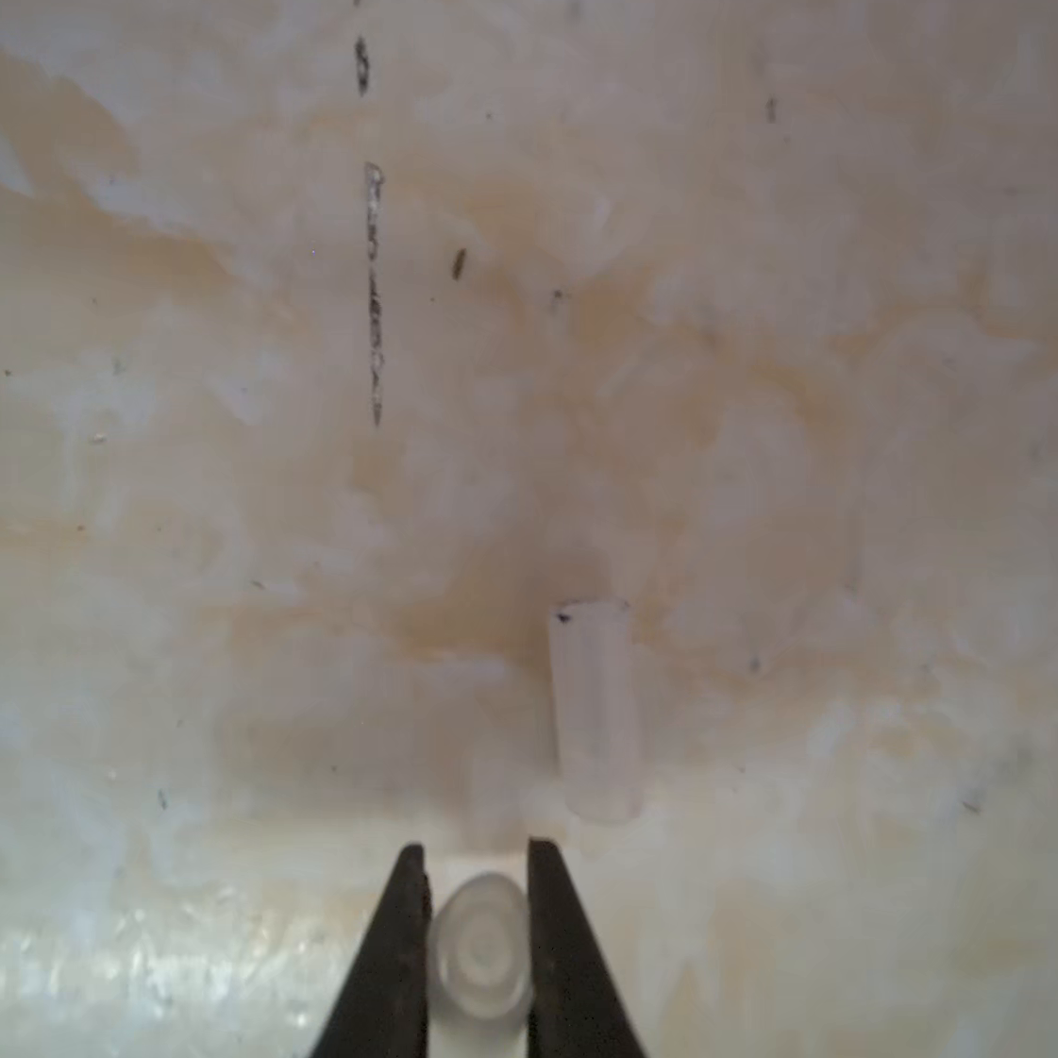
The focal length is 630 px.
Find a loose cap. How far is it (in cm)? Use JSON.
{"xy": [593, 707], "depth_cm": 12.7}
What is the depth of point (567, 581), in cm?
12.4
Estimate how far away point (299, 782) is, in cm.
11.7
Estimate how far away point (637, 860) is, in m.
0.13
